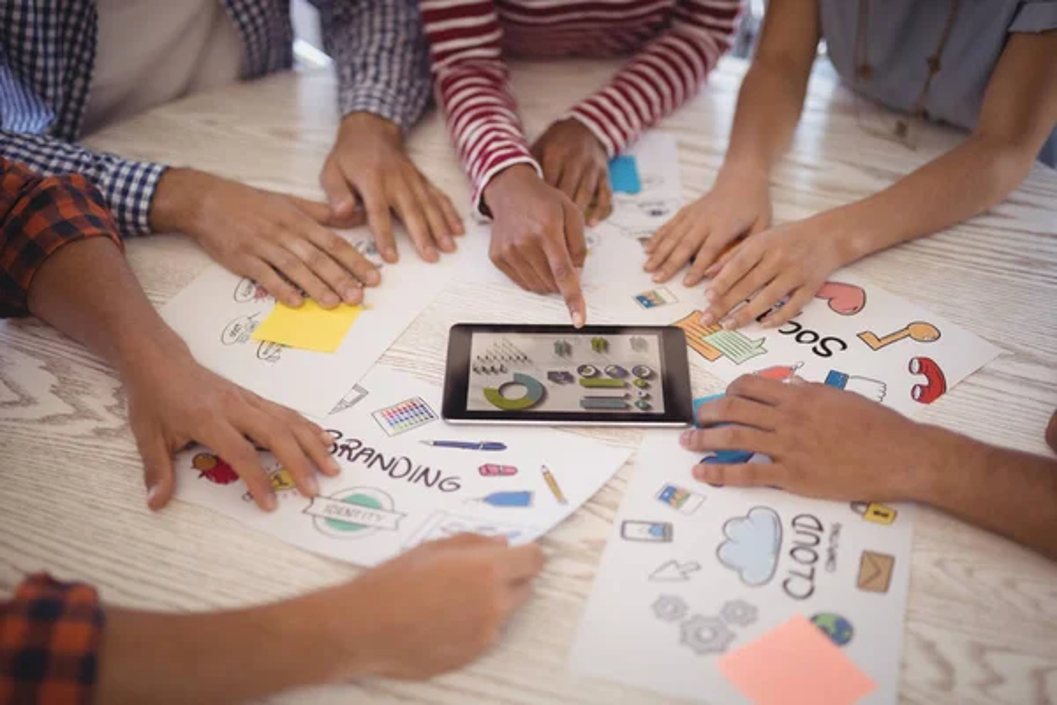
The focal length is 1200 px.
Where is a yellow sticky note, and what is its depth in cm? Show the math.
Pixel: (309, 326)
Edge pixels: (254, 330), (354, 319)
Apparent span = sqrt((354 - 254)**2 + (330 - 319)**2) = 101 px
Physical span ~ 8.5 cm
Distance = focal length * physical span / apparent span = 1200 * 8.5 / 101 = 101.0 cm
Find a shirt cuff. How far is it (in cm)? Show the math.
Pixel: (133, 194)
Edge pixels: (127, 235), (136, 163)
Apparent span = sqrt((136 - 127)**2 + (235 - 163)**2) = 73 px
Physical span ~ 6.6 cm
Distance = focal length * physical span / apparent span = 1200 * 6.6 / 73 = 108.5 cm
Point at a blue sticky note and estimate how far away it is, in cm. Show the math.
Pixel: (719, 453)
Edge pixels: (698, 397), (731, 464)
Apparent span = sqrt((731 - 698)**2 + (464 - 397)**2) = 75 px
Physical span ~ 5.6 cm
Distance = focal length * physical span / apparent span = 1200 * 5.6 / 75 = 89.6 cm
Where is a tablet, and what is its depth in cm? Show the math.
Pixel: (568, 376)
Edge pixels: (446, 372), (689, 378)
Apparent span = sqrt((689 - 446)**2 + (378 - 372)**2) = 243 px
Physical span ~ 19.3 cm
Distance = focal length * physical span / apparent span = 1200 * 19.3 / 243 = 95.3 cm
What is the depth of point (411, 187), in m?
1.135
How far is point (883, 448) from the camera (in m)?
0.866
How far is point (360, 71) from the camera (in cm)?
126.7
